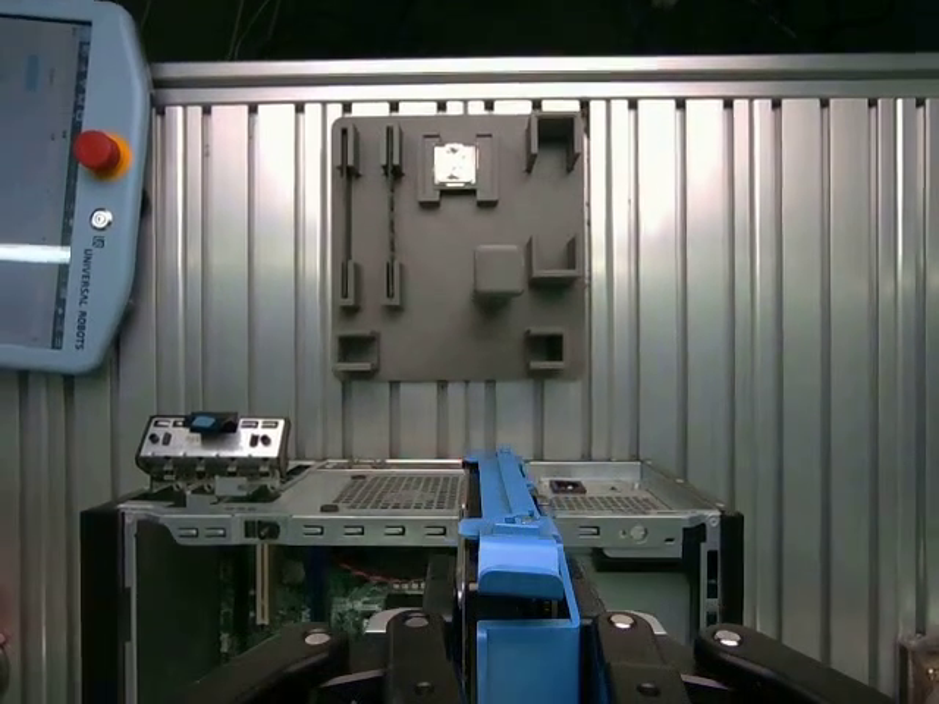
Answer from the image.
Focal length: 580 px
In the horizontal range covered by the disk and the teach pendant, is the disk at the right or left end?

right

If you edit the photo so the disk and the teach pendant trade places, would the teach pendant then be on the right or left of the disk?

right

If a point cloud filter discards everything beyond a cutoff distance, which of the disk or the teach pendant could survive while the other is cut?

the disk

